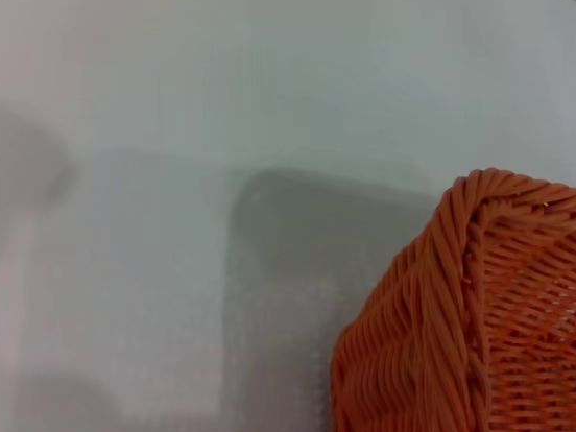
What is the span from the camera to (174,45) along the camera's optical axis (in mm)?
262

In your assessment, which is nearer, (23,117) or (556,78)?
(23,117)

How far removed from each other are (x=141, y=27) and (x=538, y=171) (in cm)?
25.8

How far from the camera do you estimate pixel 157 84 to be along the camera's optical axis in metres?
0.251

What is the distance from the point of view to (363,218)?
295mm

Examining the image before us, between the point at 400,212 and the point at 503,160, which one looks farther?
the point at 503,160

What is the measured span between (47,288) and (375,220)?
0.154 meters

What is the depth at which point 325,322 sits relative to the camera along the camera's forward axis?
0.262m

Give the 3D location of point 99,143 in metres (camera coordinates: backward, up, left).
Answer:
(-0.228, 0.026, 0.068)

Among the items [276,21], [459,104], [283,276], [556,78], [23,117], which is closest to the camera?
[23,117]

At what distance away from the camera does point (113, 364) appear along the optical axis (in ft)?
0.674

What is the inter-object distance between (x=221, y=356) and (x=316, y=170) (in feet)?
0.325

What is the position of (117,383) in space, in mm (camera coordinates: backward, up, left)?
(-204, -54, 55)

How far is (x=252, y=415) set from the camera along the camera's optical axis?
22.9 centimetres

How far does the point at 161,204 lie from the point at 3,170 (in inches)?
2.16

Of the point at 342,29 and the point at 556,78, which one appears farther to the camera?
the point at 556,78

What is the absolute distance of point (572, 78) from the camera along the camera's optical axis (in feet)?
1.515

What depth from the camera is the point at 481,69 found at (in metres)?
0.395

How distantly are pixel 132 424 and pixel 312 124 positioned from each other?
0.155 meters

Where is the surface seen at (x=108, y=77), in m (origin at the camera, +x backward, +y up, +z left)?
(-0.239, 0.052, 0.067)

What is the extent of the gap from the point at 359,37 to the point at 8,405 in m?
0.243

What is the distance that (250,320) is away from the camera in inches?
9.51

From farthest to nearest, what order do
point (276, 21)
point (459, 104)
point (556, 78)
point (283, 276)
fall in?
point (556, 78) → point (459, 104) → point (276, 21) → point (283, 276)
